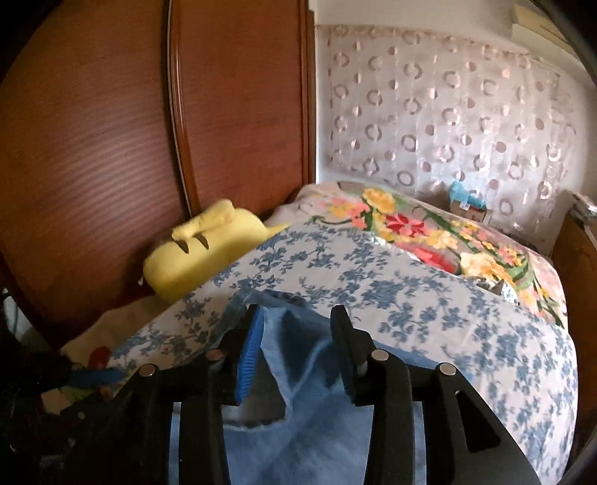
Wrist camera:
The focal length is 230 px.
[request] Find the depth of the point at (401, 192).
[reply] 181.0 cm.
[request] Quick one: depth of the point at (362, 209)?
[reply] 108.5 cm.
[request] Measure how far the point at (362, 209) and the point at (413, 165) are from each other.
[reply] 97.2 cm.
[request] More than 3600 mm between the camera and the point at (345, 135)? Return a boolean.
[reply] False
